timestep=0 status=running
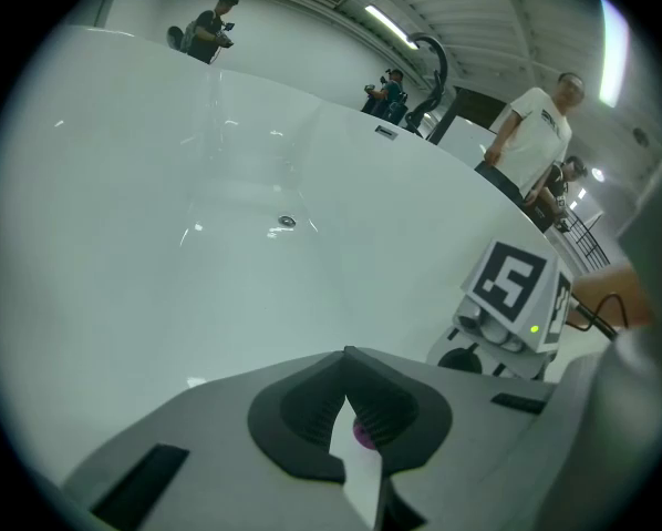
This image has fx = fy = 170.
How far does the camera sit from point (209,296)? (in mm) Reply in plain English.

I'd say 333 millimetres.

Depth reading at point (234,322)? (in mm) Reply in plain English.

Looks like 327 millimetres.

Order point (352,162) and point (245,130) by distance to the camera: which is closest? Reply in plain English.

Point (352,162) is nearer the lens.

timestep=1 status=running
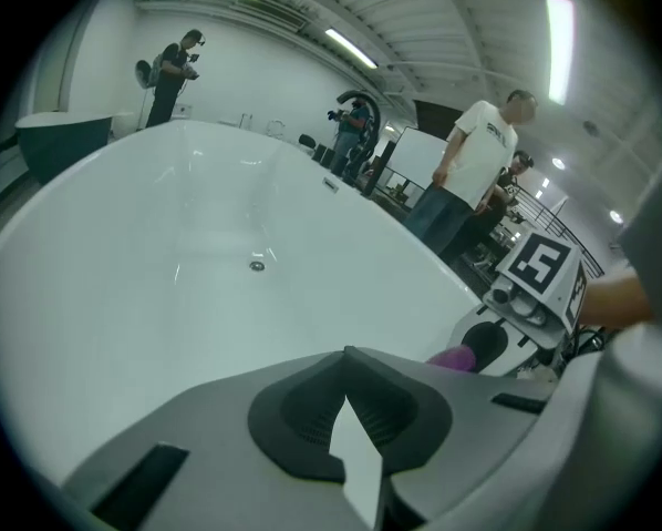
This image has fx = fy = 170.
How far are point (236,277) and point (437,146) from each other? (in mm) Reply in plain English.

Roughly 3230 millimetres.

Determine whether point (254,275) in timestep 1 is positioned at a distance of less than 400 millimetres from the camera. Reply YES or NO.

NO

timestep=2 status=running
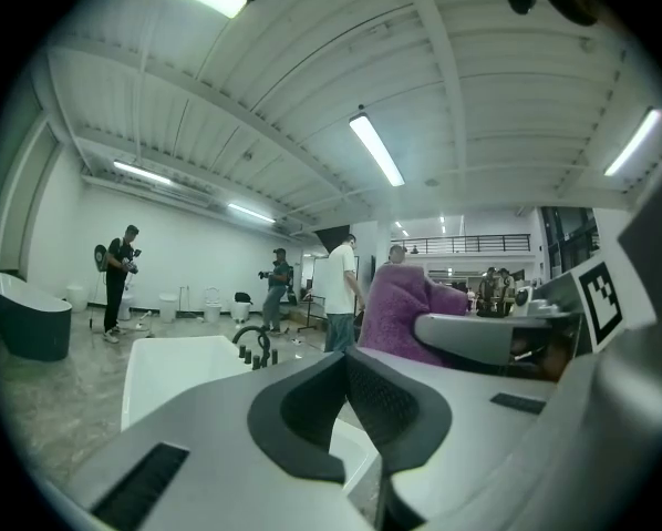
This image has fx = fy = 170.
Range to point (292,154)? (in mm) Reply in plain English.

Point (292,154) sits about 1901 millimetres away.

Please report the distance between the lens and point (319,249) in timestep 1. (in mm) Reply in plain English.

624 millimetres, roughly.

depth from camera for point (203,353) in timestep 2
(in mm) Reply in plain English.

1090 millimetres, roughly.

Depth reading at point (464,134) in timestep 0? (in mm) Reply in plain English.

1737 millimetres from the camera.

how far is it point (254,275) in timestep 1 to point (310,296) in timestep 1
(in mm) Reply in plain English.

About 256 millimetres.

